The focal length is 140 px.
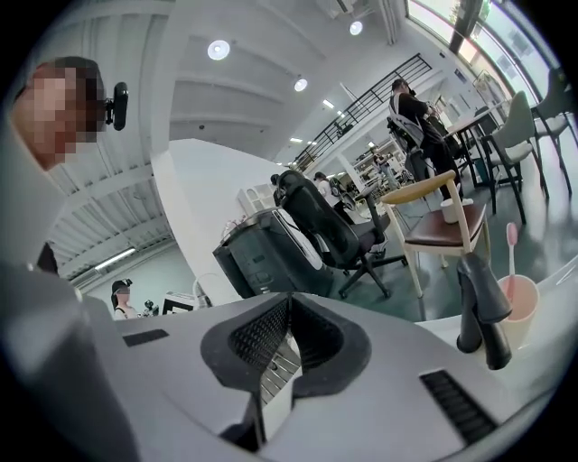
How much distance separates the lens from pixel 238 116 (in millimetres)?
4523

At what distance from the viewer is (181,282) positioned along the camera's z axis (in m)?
3.051

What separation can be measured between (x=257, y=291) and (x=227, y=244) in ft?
1.755

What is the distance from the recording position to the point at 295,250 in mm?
1238

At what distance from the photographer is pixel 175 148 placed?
2.035 metres

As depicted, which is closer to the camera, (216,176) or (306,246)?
(306,246)

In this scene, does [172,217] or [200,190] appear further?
[200,190]

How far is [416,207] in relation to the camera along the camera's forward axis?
1708 millimetres

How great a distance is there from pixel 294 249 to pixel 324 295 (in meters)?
0.527

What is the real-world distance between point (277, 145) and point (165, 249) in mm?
6721

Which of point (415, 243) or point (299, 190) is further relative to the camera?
point (299, 190)

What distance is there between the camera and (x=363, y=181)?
5005 mm

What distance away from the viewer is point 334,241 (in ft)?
2.991

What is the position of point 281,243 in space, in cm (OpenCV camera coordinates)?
(-7.8, 15.4, 117.3)

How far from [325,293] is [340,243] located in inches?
24.47

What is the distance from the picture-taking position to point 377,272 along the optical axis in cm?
112.7

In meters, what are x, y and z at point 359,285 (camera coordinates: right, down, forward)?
(0.633, 0.550, 1.108)
